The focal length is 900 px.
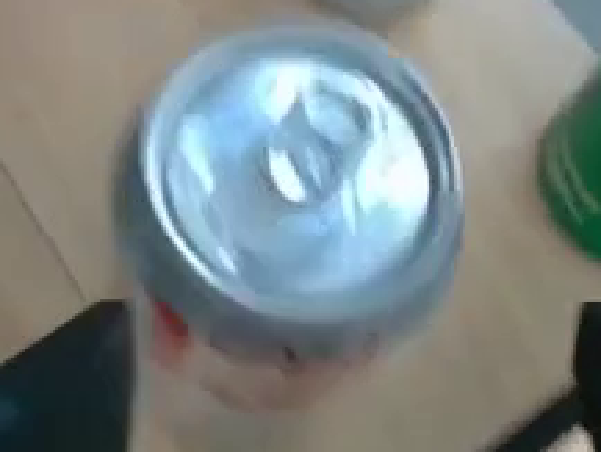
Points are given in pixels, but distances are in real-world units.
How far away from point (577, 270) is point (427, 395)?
0.213 ft

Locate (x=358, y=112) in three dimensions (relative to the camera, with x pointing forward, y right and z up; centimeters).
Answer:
(15.6, 1.0, 2.0)

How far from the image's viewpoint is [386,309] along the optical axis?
0.496ft

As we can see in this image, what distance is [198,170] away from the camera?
148 millimetres

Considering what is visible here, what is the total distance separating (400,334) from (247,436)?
0.11 metres

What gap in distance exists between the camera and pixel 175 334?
15.9cm

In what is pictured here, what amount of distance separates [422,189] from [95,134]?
151 millimetres

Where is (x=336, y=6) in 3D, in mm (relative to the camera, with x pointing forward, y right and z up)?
(302, 12, 74)

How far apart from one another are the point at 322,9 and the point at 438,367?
12.7 centimetres

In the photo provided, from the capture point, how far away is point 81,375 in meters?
0.08

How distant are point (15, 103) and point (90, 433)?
0.21 metres

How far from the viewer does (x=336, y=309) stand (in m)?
0.15

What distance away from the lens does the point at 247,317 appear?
146mm

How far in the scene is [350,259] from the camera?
0.15 m

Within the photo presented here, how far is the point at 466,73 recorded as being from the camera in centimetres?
30.8

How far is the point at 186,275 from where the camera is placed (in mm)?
145

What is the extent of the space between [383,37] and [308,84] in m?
0.16

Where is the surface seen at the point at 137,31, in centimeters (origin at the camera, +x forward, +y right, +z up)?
(29.4, -5.4, 6.4)
